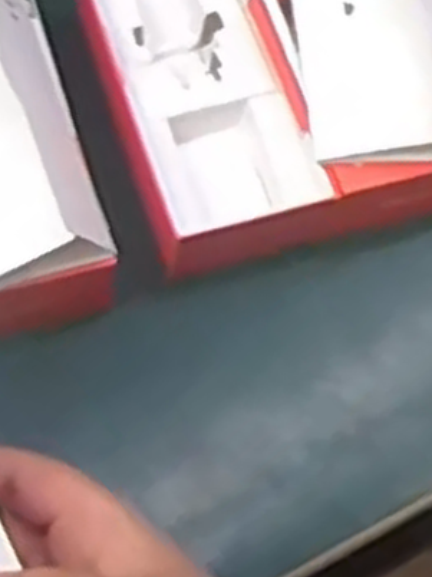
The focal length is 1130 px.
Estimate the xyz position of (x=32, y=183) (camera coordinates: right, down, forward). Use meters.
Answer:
(-0.082, -0.047, 0.498)

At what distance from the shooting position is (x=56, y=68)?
1.932 feet

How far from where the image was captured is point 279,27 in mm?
605

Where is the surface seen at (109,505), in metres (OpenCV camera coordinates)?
(-0.041, 0.083, 0.442)

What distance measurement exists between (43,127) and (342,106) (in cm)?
15.4

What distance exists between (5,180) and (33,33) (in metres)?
0.108

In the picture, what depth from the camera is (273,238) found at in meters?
0.581

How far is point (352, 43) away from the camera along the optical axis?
0.582m

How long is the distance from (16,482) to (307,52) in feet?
0.915

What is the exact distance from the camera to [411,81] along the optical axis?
1.849 feet

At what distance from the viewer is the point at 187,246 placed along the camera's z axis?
553 millimetres

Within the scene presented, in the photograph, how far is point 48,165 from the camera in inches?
19.63

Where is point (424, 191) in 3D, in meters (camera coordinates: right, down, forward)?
(0.108, -0.051, 0.589)

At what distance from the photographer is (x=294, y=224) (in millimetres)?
574

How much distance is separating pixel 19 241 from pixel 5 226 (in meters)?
0.011

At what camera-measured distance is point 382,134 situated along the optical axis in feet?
1.846
